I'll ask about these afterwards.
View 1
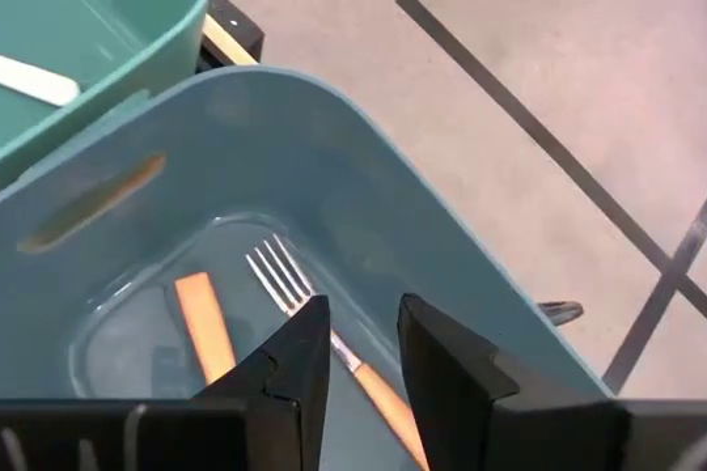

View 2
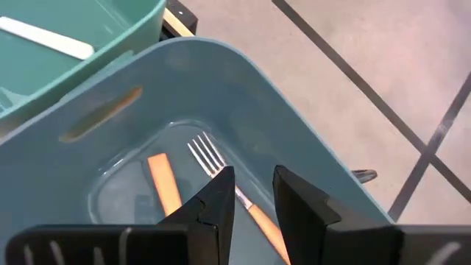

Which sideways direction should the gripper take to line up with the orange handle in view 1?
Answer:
Left.
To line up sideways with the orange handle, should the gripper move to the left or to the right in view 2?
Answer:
Left.
